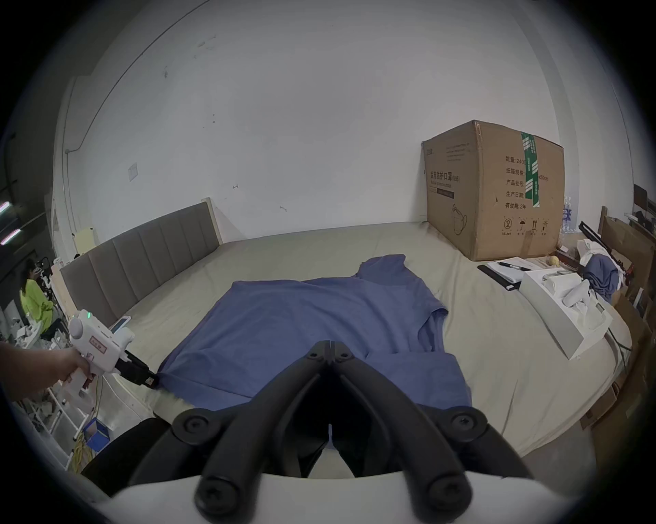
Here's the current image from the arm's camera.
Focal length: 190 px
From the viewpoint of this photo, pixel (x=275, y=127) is 1.011 m away.
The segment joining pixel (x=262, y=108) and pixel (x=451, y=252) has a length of 1.350 m.
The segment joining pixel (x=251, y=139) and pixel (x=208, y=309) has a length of 1.097 m.
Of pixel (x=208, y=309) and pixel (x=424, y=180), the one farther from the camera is pixel (x=424, y=180).
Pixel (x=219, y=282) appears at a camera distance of 0.719 m.
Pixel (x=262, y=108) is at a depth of 0.955 m.
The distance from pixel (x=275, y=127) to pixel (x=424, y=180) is 0.986 m.
